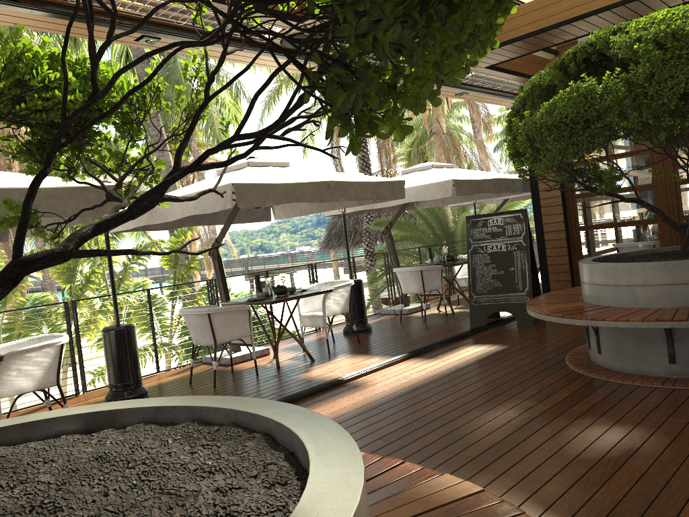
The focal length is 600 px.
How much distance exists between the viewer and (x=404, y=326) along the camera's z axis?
8153mm

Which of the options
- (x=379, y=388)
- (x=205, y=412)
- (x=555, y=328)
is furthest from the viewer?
(x=555, y=328)

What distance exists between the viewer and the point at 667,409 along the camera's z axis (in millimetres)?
3687

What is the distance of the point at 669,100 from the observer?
3.60 m

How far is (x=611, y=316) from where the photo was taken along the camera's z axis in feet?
13.6

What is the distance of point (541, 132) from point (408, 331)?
402cm

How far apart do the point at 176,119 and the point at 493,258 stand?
25113mm

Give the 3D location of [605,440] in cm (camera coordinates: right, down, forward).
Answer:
(145, 107, 332)

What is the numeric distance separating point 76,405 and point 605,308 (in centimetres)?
486

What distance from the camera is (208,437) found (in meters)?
1.59

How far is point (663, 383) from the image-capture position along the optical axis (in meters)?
4.19

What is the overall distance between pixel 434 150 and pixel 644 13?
1418cm

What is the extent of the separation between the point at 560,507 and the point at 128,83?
252 cm

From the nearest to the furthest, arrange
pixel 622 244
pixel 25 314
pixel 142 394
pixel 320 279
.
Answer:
pixel 142 394 → pixel 622 244 → pixel 25 314 → pixel 320 279

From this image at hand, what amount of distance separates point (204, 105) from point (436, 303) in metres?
8.85

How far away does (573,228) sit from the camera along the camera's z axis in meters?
8.33

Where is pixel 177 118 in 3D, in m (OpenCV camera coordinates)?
(-7.81, -6.02, 27.99)

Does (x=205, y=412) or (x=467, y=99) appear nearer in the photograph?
(x=205, y=412)

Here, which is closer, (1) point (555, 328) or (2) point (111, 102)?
(2) point (111, 102)

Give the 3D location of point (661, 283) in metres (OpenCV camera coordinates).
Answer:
(2.27, 0.26, 4.27)

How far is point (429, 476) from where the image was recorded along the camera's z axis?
1844 millimetres

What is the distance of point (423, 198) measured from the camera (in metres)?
7.80

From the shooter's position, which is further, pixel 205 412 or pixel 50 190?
pixel 50 190
